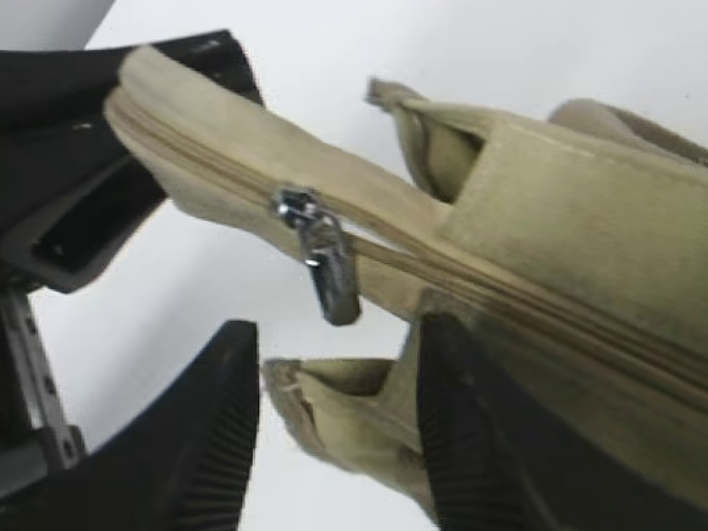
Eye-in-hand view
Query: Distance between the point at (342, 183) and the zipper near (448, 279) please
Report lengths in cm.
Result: 3.1
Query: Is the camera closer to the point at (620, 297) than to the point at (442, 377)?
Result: No
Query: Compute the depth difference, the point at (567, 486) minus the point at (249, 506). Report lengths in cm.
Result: -30.2
